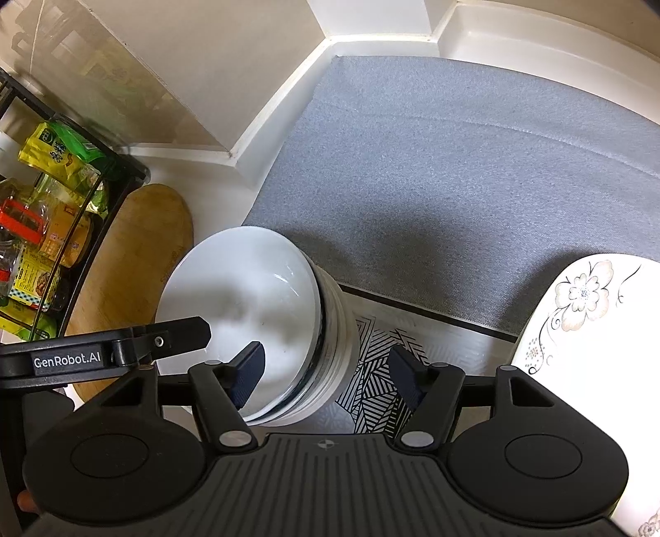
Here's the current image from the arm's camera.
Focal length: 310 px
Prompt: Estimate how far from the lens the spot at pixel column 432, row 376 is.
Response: Approximately 93 mm

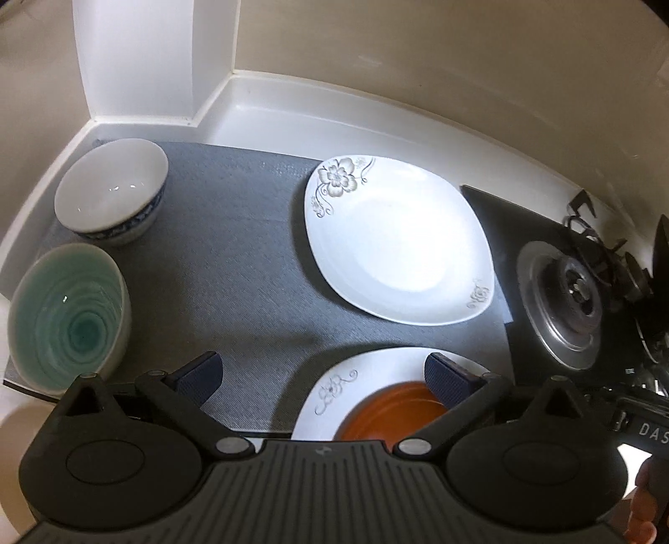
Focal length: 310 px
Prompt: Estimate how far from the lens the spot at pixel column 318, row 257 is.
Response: Approximately 269 mm

